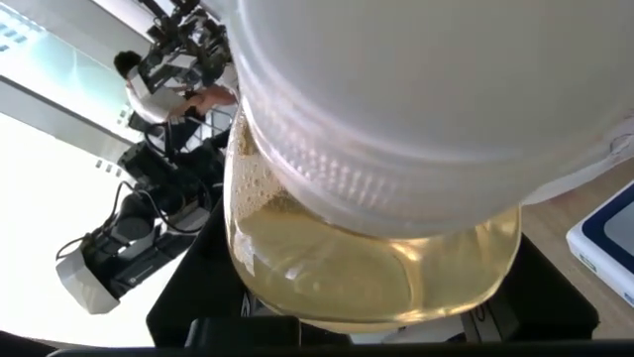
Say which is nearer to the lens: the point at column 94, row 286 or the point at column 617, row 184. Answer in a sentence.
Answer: Between the point at column 94, row 286 and the point at column 617, row 184, the one more in the foreground is the point at column 617, row 184.
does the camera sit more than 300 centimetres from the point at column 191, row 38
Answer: no
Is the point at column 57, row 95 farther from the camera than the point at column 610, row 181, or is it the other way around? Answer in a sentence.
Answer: Given the point at column 57, row 95 and the point at column 610, row 181, the farther one from the lens is the point at column 57, row 95.
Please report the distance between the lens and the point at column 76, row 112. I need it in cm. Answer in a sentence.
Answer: Along the camera's viewing axis, the point at column 76, row 112 is 258.0 centimetres out.
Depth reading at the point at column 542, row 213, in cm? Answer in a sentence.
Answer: In this image, the depth of the point at column 542, row 213 is roughly 39.6 centimetres.
